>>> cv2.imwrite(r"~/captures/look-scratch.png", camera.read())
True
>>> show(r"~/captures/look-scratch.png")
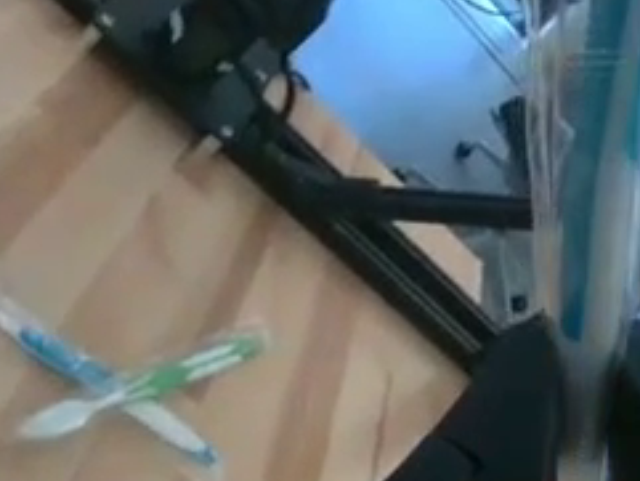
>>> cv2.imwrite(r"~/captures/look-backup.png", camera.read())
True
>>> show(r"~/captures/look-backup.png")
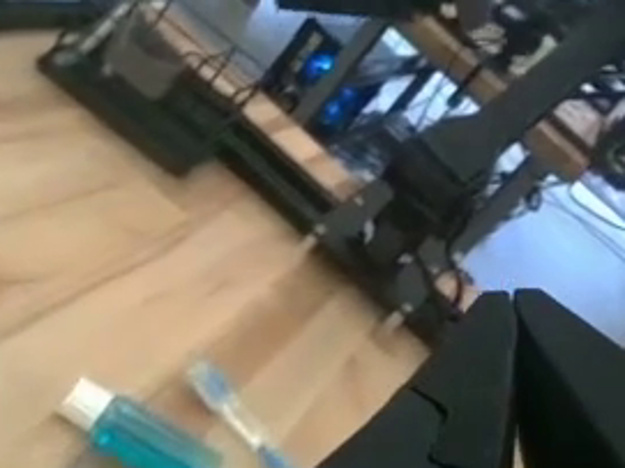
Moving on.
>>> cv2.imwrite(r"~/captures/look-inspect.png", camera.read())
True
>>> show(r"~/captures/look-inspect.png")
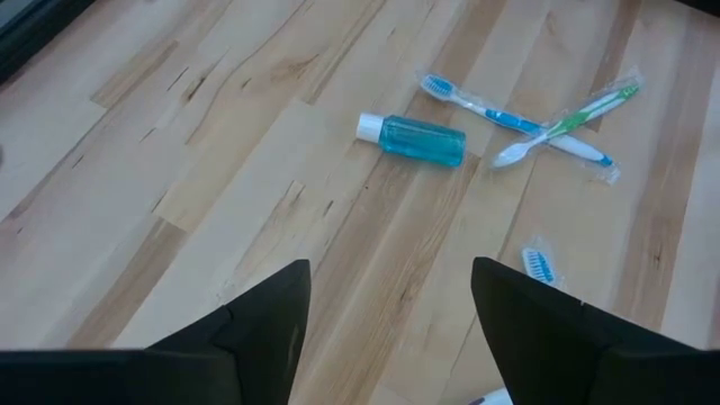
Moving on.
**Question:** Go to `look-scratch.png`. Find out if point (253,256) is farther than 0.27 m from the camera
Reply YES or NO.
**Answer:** YES

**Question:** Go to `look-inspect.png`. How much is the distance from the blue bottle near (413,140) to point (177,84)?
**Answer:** Close to 0.218 m.

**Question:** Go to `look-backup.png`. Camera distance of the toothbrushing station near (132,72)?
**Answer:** Somewhere near 0.626 m.

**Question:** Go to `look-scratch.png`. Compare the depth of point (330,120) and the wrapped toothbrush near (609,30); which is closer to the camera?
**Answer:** Should be the wrapped toothbrush near (609,30).

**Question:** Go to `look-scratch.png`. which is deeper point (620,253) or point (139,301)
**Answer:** Point (139,301), it's more distant.

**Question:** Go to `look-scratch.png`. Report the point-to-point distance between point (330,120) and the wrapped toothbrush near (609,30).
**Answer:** Around 0.755 m, point to point.

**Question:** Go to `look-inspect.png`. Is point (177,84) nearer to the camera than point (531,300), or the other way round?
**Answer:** Closer: point (531,300)

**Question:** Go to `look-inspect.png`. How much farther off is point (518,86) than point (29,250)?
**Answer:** By about 0.080 m.

